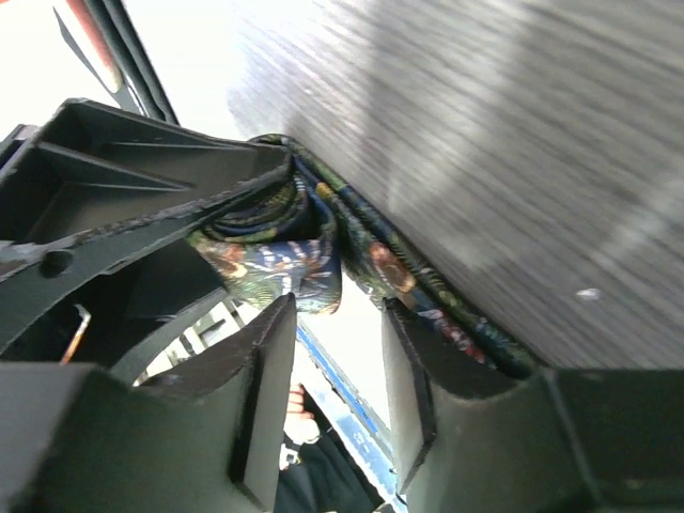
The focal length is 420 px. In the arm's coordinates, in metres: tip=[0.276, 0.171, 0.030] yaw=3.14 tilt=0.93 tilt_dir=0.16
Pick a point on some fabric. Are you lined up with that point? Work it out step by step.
Fabric: pixel (285, 239)
Spot straight below the gripper: (369, 283)
Gap right in the picture ≈ -0.022 m
Gap up in the picture ≈ 0.019 m
Picture right, in the arm's axes = (cos(yaw), sin(yaw)) = (cos(3.14), sin(3.14)) = (-1.000, 0.002)
Picture up, in the arm's axes = (-sin(yaw), cos(yaw)) = (-0.002, -1.000)
Move = gap right * picture right + gap up * picture up = -0.022 * (-1.000, 0.002) + 0.019 * (-0.002, -1.000) = (0.022, -0.019) m
Goal = tip + move = (0.276, 0.171) + (0.022, -0.019) = (0.298, 0.152) m
Distance to move = sqrt(0.022^2 + (-0.019)^2) = 0.029 m
Lined up (within 0.02 m)? 0.029 >= 0.02, so no
